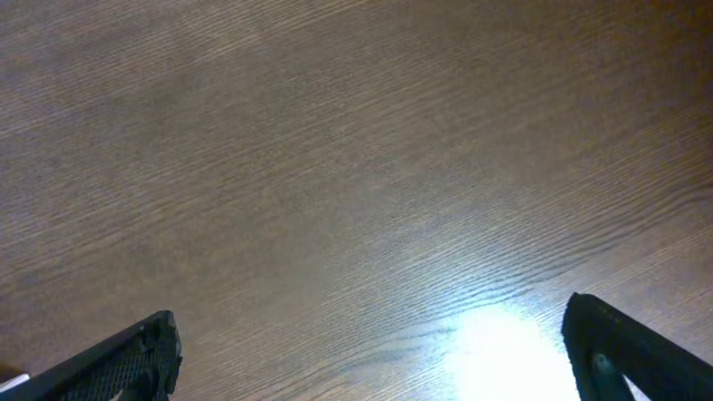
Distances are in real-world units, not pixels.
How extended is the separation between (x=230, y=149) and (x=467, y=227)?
201 millimetres

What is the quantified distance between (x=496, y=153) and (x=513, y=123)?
3.0cm

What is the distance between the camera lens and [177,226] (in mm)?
269

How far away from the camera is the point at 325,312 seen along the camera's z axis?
0.285 m

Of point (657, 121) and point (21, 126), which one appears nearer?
point (21, 126)

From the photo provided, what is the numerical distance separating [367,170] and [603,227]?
22.0cm

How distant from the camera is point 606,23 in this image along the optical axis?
1.051 feet

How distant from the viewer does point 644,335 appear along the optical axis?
64 millimetres

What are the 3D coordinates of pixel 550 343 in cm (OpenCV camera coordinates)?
(17.3, 12.7, 31.4)

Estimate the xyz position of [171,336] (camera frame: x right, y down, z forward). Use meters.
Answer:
(-0.045, 0.034, 0.089)

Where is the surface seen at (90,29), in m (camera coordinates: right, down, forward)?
(-0.191, -0.123, 0.260)

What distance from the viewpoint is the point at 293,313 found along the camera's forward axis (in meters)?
0.282

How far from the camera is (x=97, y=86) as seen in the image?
26.1 centimetres

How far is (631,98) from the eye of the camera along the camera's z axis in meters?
0.324

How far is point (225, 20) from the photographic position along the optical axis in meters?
0.274

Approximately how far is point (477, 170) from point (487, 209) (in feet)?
0.112

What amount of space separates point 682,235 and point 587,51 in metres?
0.192

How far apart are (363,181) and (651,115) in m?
0.274

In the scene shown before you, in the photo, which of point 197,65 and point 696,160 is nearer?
point 197,65

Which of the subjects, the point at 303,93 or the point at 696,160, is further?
the point at 696,160

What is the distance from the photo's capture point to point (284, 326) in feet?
0.922
